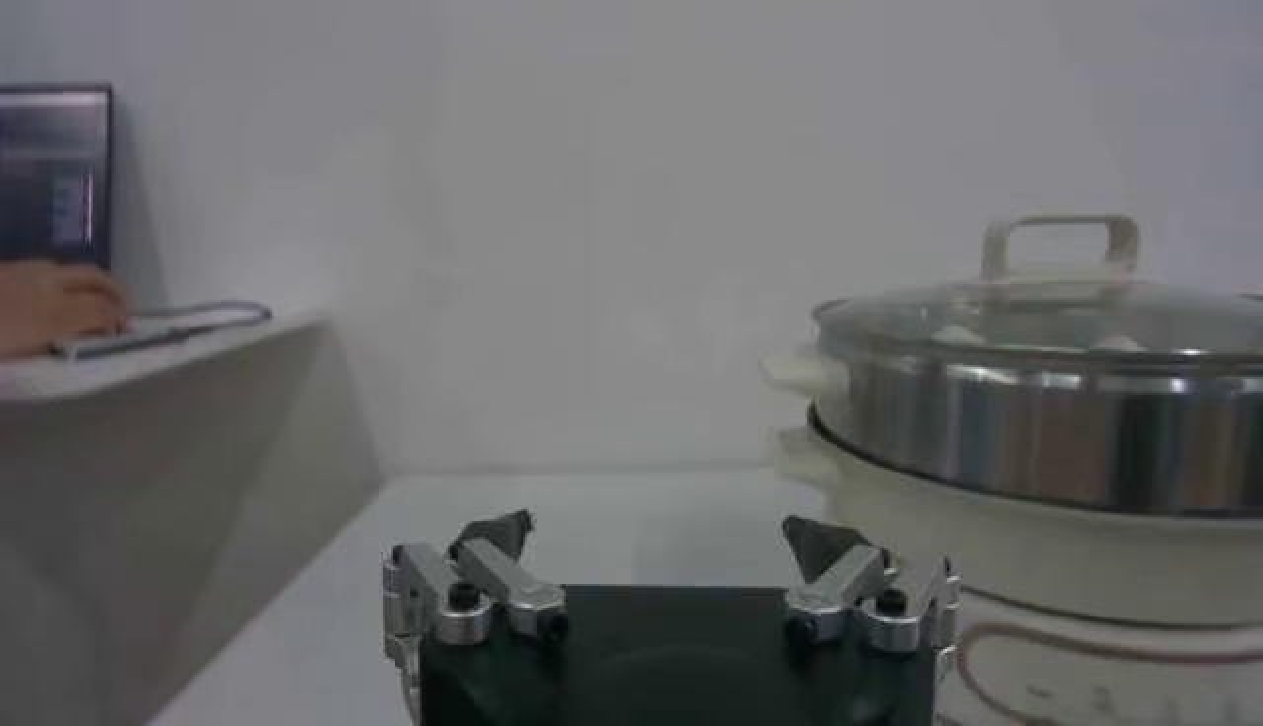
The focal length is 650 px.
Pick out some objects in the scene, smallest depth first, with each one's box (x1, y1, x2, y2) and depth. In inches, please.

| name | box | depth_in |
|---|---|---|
| white electric steamer pot | [764, 215, 1263, 724] | 11.8 |
| black computer monitor | [0, 85, 112, 268] | 27.7 |

